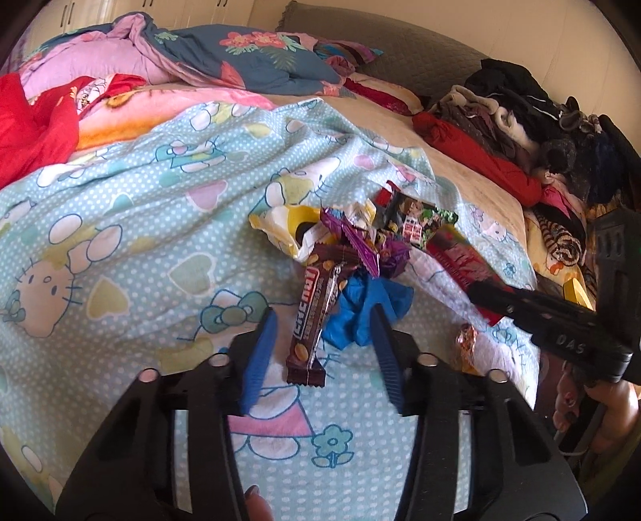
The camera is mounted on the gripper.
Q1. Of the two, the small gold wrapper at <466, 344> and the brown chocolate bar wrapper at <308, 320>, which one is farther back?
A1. The small gold wrapper

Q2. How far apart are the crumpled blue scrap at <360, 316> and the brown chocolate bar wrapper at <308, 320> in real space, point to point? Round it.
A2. About 0.03 m

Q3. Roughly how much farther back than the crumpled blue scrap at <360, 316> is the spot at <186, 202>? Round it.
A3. About 0.04 m

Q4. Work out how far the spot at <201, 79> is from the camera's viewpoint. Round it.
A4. About 0.53 m

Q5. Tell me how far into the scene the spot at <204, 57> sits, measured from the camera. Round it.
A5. About 0.51 m

